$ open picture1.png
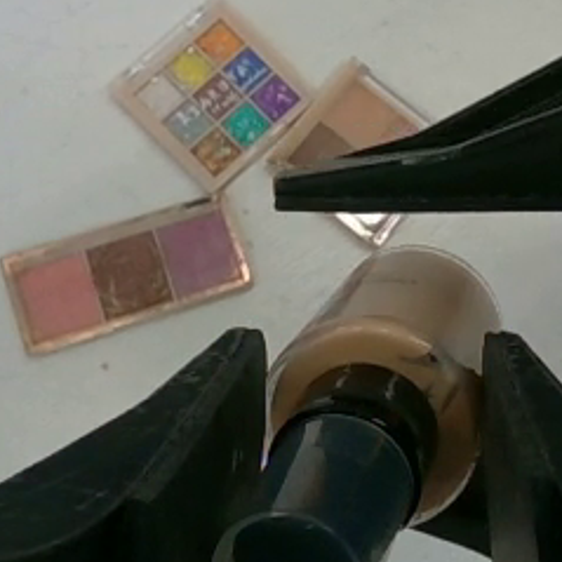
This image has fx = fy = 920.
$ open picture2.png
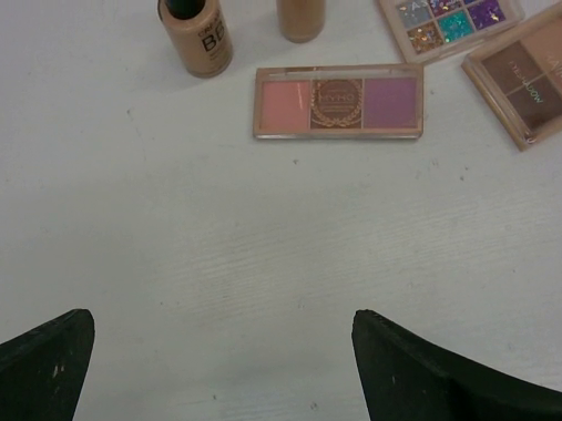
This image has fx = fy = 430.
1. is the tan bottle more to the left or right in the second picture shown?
Left
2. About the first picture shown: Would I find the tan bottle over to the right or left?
Right
